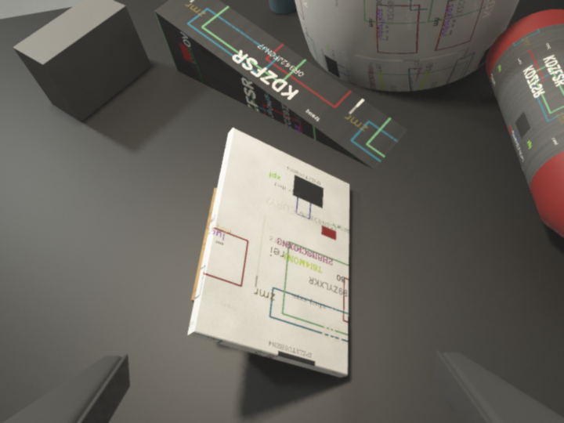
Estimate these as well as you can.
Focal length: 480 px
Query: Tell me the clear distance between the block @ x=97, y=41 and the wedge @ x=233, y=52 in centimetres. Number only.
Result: 2.6
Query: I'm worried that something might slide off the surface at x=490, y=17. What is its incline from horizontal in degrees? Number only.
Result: 86
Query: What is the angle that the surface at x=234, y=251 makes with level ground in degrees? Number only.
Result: 39
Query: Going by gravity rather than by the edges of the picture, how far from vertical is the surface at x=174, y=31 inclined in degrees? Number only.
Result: 0
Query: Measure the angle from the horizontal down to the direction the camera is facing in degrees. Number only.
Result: 55
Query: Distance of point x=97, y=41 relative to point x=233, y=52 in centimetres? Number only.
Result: 10.7
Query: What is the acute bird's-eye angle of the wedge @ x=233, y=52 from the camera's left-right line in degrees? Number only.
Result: 39
